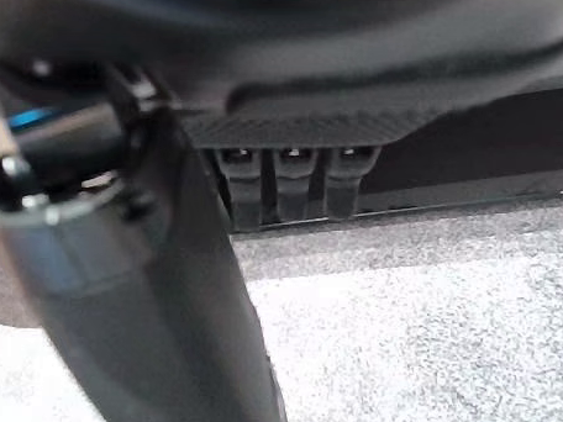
Compared with point (x=333, y=330), is point (x=335, y=30) closer to the camera?
1. Yes 2. No
Answer: 1
Compared with point (x=156, y=136), is point (x=416, y=267) closer to the camera?
1. No 2. Yes
Answer: 1
Compared with point (x=319, y=360), is point (x=164, y=373) closer to the camera?
1. No 2. Yes
Answer: 2
Point (x=61, y=375) is how far from the camera?
1. 901 mm 2. 1638 mm 3. 273 mm 4. 495 mm
Answer: 4
What's the 3D distance point (x=61, y=375) to point (x=164, y=373)?
1. 367 mm 2. 242 mm 3. 557 mm
Answer: 3
How far is it from point (x=416, y=267) over to point (x=333, y=330)?
1. 62 mm 2. 93 mm 3. 140 mm
Answer: 3
how far point (x=156, y=136) from point (x=319, y=360)
1. 445 mm 2. 114 mm 3. 179 mm 4. 282 mm
Answer: 1
